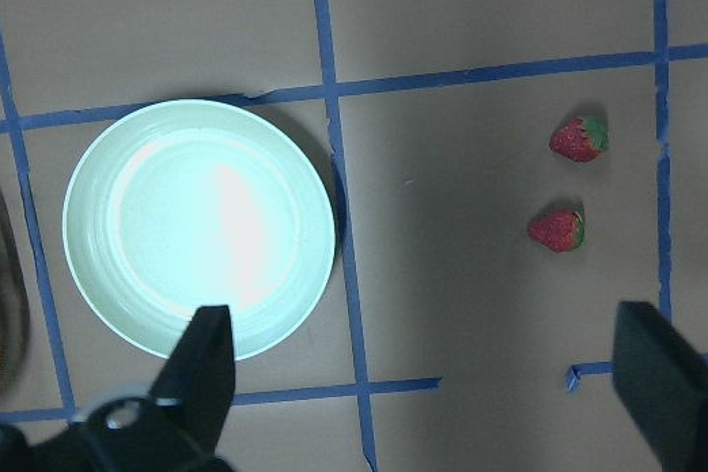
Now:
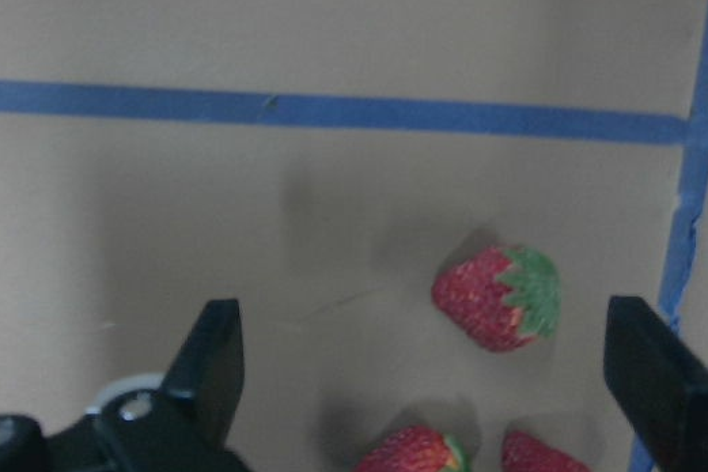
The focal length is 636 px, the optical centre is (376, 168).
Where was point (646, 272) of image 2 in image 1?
[647, 122]
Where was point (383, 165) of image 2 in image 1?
[520, 93]
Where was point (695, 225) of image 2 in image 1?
[666, 98]
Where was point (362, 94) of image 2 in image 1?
[507, 63]
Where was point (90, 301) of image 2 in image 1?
[400, 172]
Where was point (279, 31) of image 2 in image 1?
[469, 43]
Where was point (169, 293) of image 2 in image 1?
[434, 164]
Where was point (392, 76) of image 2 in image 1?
[519, 54]
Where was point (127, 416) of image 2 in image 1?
on the gripper
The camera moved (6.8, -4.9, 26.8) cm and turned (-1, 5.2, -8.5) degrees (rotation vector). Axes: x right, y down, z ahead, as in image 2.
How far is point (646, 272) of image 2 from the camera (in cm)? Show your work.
Same point in image 1: (647, 122)
Lens distortion: small
Corrected for the turn = (647, 122) rotated by (1, -5.2, 8.5) degrees = (586, 148)
Disparity in y = 148 - 272 = -124 px
Pixels from centre = 148 - 168 = -20 px
Depth = (focal length × move down - pixels from centre × move ahead) / disparity = (636 × (-4.9) - (-20) × 26.8) / (-124) = (-3116.4 - (-536)) / (-124) = -2580.4 / (-124) = 20.8 cm
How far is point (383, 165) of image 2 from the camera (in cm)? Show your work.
Same point in image 1: (520, 93)
Lens distortion: small
Corrected for the turn = (520, 93) rotated by (1, -5.2, 8.5) degrees = (471, 101)
Disparity in x = 471 - 383 = 88 px
Pixels from centre = 471 - 376 = 95 px
Depth = (focal length × move right - pixels from centre × move ahead) / disparity = (636 × 6.8 - 95 × 26.8) / 88 = (4324.8 - 2546) / 88 = 1778.8 / 88 = 20.2 cm
